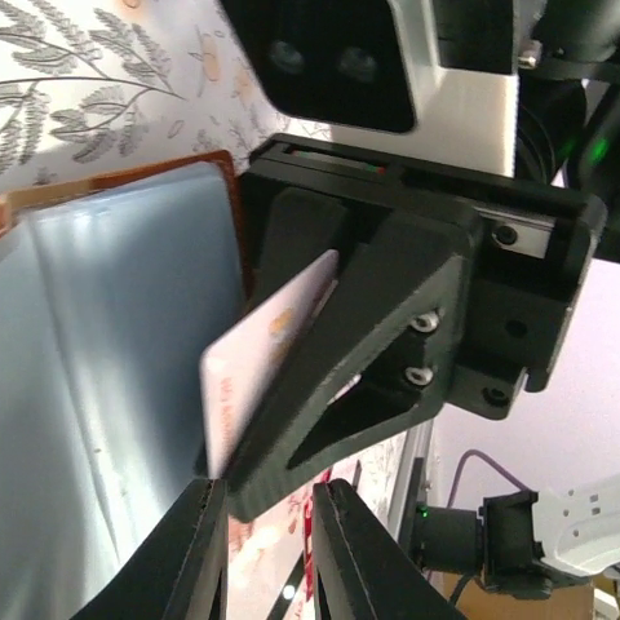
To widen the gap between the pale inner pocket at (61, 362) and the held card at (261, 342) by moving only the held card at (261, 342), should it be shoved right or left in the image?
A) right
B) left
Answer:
A
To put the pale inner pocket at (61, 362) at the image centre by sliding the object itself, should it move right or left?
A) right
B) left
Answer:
A
